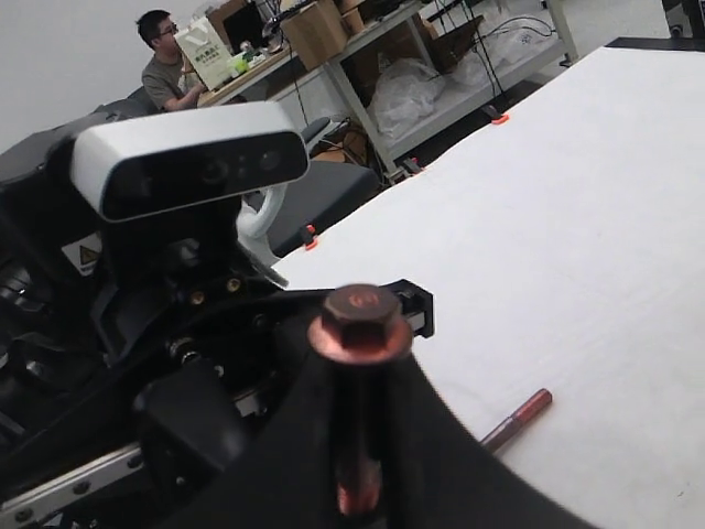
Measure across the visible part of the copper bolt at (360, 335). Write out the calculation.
True size: about 1.4 cm
Edge pixels: (360, 284), (360, 364)
Apparent size = 364 - 284 = 80 px
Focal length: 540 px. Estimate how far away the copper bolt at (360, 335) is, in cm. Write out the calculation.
Distance from the camera = focal length * true size / apparent size = 540 * 1.4 / 80 = 9.4 cm
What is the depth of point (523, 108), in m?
0.688
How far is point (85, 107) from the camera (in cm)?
352.5
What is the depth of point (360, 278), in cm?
56.6
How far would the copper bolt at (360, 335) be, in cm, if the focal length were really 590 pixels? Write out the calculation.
Distance from the camera = focal length * true size / apparent size = 590 * 1.4 / 80 = 10.3 cm
